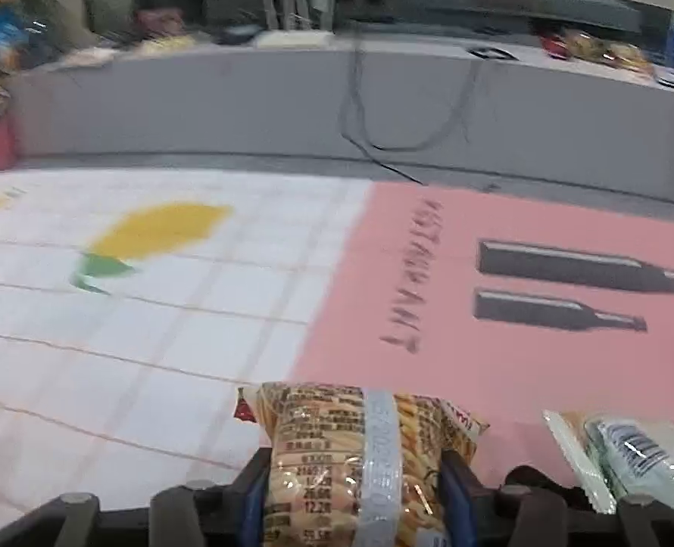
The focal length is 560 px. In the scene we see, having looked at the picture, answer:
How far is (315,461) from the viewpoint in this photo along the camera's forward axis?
4.24 inches

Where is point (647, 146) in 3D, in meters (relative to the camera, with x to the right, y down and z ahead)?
(0.748, -0.327, 1.219)

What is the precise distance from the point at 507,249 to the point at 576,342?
88 millimetres

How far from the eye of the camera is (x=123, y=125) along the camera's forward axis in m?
1.549

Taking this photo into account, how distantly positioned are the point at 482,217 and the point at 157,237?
217 millimetres

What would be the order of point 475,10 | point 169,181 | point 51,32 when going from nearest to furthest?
point 169,181, point 475,10, point 51,32

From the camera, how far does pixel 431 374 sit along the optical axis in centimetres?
25.3

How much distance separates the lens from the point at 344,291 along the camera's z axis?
1.015 ft

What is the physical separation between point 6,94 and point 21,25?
249 millimetres

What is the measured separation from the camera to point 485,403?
0.237 meters

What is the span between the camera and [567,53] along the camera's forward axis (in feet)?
4.313

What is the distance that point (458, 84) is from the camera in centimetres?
127.9

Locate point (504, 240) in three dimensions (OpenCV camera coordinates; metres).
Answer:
(0.105, -0.022, 0.349)

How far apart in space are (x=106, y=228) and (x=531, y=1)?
1.386 metres

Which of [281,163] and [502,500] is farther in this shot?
[281,163]

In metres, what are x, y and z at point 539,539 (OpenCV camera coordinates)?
(0.029, 0.037, 0.070)

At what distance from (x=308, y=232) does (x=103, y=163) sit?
1436mm

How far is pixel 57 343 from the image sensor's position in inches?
11.06

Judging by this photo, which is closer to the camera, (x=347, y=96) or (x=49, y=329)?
(x=49, y=329)

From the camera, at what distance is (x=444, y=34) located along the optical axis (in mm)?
1469

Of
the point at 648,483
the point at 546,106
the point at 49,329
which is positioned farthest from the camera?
the point at 546,106

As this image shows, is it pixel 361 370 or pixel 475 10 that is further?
pixel 475 10

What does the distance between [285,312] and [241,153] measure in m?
1.291
